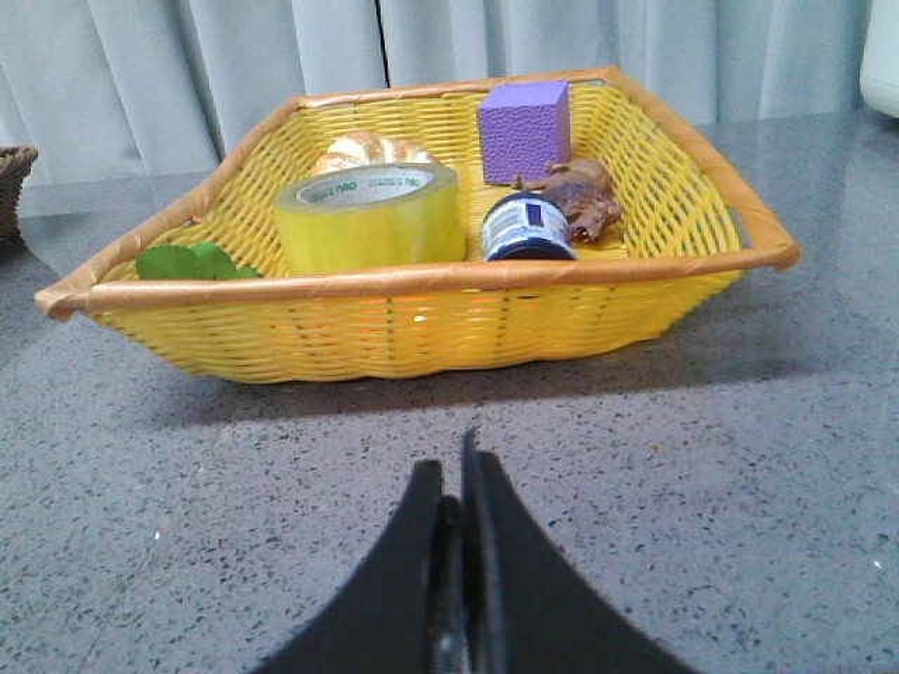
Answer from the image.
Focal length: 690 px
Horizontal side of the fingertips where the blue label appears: right
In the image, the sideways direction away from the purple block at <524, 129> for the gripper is left.
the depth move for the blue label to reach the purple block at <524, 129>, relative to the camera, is farther
